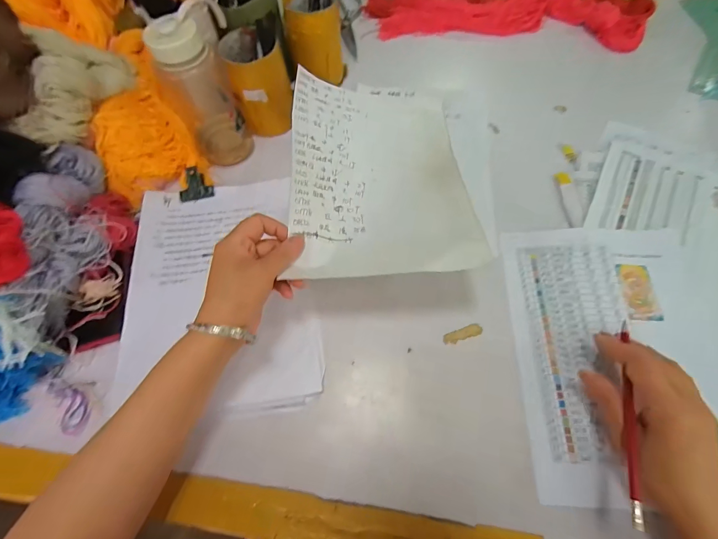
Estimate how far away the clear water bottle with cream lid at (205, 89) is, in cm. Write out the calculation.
Edge pixels: (165, 16), (230, 166)
True size across the line of sight ≈ 22.2 cm
Size in the image = √((230 - 165)² + (166 - 16)²) = 163 px
Focal length ≈ 340 px
Depth = focal length · true size / size in the image = 340 · 22.2 / 163 = 46.3 cm
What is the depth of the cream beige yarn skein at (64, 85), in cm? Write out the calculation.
Edge pixels: (7, 129), (133, 67)
True size across the line of sight ≈ 18.7 cm
Size in the image = √((133 - 7)² + (129 - 67)²) = 140 px
Depth = focal length · true size / size in the image = 340 · 18.7 / 140 = 45.4 cm
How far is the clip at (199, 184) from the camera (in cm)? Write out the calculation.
Edge pixels: (179, 192), (214, 192)
True size across the line of sight ≈ 5.1 cm
Size in the image = 214 - 179 = 35 px
Depth = focal length · true size / size in the image = 340 · 5.1 / 35 = 49.5 cm
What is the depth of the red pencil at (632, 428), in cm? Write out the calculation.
Edge pixels: (624, 324), (636, 529)
True size across the line of sight ≈ 18.4 cm
Size in the image = √((636 - 624)² + (529 - 324)²) = 205 px
Depth = focal length · true size / size in the image = 340 · 18.4 / 205 = 30.5 cm
